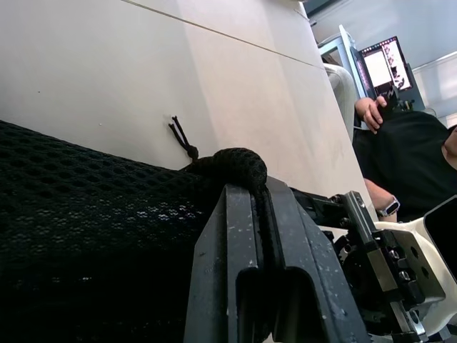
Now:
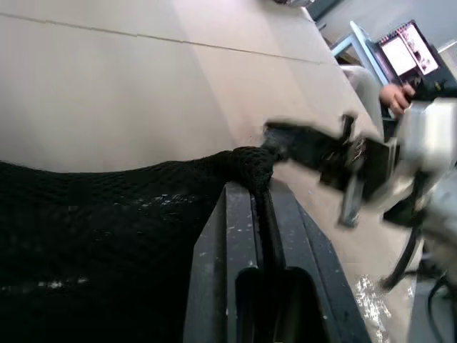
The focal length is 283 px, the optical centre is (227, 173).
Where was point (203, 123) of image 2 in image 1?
[186, 114]
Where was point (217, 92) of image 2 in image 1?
[205, 81]
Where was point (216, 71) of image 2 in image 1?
[206, 56]
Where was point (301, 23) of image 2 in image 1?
[296, 19]
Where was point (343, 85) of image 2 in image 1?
[326, 90]
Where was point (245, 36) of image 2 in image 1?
[241, 22]
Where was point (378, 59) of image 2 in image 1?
[359, 67]
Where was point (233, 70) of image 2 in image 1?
[224, 58]
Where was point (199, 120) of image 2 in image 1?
[182, 110]
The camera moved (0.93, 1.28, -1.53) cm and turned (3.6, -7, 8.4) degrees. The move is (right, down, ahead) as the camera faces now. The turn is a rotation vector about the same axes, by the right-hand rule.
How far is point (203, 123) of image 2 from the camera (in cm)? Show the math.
Same point in image 1: (186, 114)
Lens distortion: small
With the camera's turn undone = (186, 114) rotated by (-3.6, 7, -8.4) degrees = (214, 137)
Disparity in y = 137 - 123 = 14 px
Pixels from centre = 137 - 173 = -36 px
Depth = (focal length · move down - pixels from centre · move ahead) / disparity = (283 · 1.28 - (-36) · (-1.53)) / 14 = (362.24 - 55.08) / 14 = 307.16 / 14 = 21.9 cm
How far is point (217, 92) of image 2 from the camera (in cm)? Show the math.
Same point in image 1: (205, 81)
Lens distortion: small
With the camera's turn undone = (205, 81) rotated by (-3.6, 7, -8.4) degrees = (228, 102)
Disparity in x = 228 - 217 = 11 px
Pixels from centre = 228 - 227 = 1 px
Depth = (focal length · move right - pixels from centre · move ahead) / disparity = (283 · 0.93 - 1 · (-1.53)) / 11 = (263.19 - (-1.53)) / 11 = 264.72 / 11 = 24.1 cm
